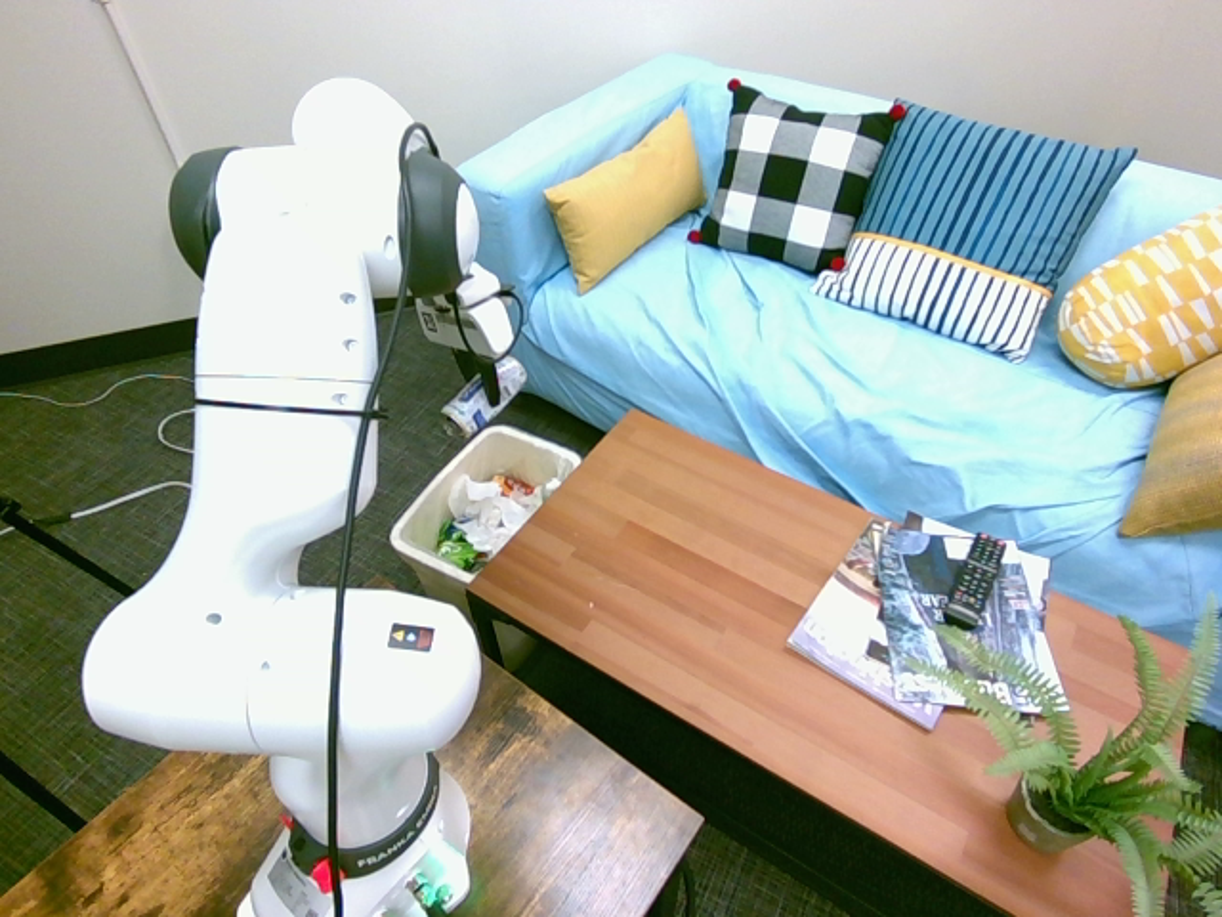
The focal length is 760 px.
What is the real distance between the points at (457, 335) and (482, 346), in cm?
6.1
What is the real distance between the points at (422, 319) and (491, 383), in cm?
14.7
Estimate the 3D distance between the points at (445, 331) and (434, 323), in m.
0.03
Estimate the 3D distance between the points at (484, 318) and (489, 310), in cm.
1.4
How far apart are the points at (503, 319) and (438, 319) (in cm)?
13.4
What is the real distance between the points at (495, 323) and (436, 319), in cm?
13.6
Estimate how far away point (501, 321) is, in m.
1.04
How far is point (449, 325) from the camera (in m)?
1.10
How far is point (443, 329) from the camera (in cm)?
112.1
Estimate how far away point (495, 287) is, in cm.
103.3
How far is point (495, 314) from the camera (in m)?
1.03
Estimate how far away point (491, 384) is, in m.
1.14
